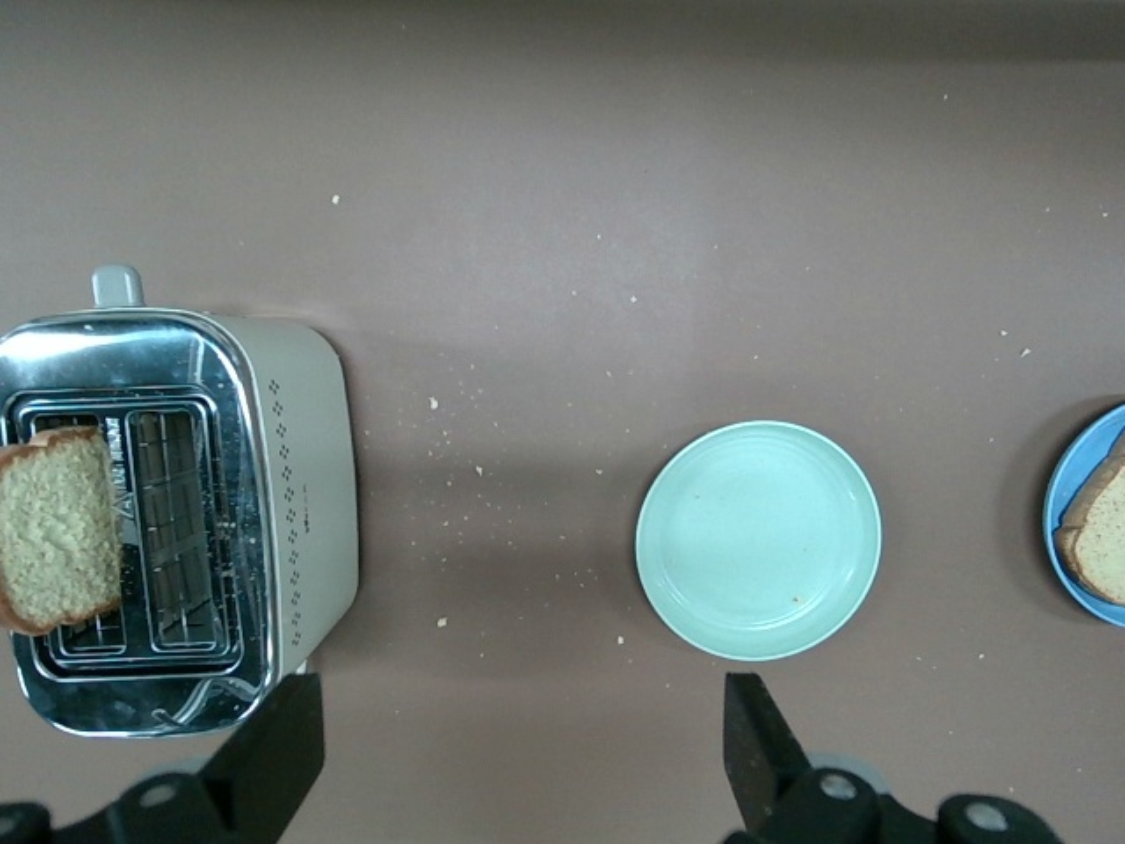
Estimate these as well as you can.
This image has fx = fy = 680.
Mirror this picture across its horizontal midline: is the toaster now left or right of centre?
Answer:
left
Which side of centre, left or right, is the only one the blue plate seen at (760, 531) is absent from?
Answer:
left
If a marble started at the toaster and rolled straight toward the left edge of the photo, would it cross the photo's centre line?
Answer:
no
